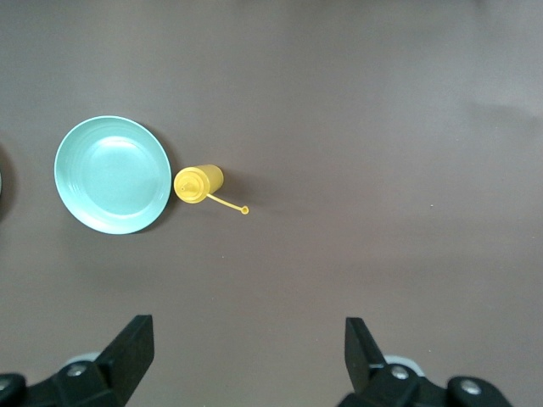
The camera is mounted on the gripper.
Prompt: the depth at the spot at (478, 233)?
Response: It's about 58 centimetres away.

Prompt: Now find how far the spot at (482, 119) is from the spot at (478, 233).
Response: approx 20 centimetres

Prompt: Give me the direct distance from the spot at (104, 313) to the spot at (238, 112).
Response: They're about 45 centimetres apart.

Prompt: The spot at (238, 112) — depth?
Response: Roughly 55 centimetres from the viewpoint.

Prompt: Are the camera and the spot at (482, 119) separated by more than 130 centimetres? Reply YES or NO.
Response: NO

